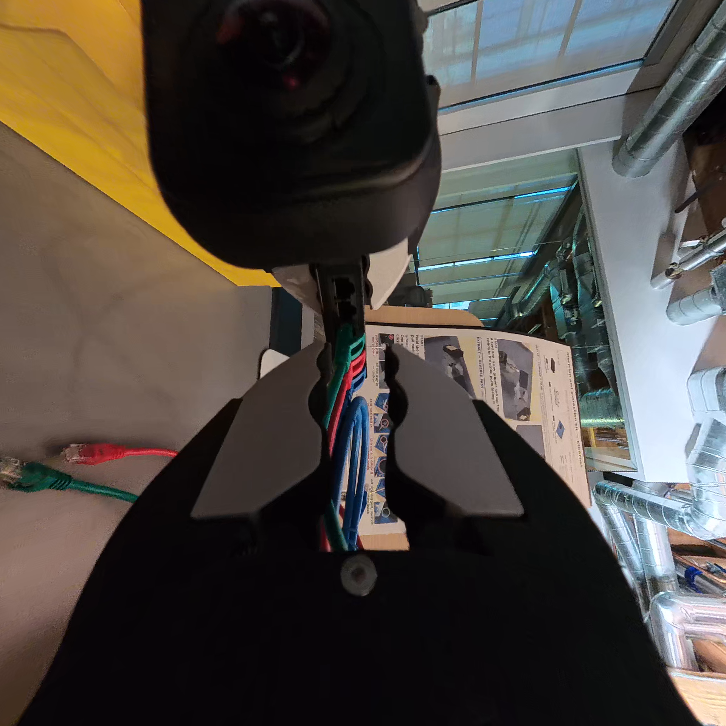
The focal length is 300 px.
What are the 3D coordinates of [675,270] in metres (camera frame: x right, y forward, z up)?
(2.296, 2.240, 0.683)

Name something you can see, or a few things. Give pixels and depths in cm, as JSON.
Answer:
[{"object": "grey table", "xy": [118, 334], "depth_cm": 26.0}]

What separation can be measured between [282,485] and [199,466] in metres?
0.022

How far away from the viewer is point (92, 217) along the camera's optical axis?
0.803 feet

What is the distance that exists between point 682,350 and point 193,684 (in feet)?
11.018

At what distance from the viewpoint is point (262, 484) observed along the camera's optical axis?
0.227ft

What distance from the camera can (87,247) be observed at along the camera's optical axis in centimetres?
24.0

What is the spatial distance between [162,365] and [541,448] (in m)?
0.519

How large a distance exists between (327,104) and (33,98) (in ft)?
0.846

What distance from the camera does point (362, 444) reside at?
21.4 cm

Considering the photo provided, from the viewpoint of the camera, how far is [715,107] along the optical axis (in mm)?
2459

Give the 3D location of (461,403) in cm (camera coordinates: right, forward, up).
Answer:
(3.0, 9.3, -1.2)

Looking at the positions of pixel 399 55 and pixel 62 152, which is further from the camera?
pixel 62 152

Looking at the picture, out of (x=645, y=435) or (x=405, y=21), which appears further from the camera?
(x=645, y=435)

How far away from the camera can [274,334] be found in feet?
1.673

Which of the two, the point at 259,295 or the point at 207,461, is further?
the point at 259,295

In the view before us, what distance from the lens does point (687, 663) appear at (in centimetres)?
216.7

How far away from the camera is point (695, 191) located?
8.238 ft
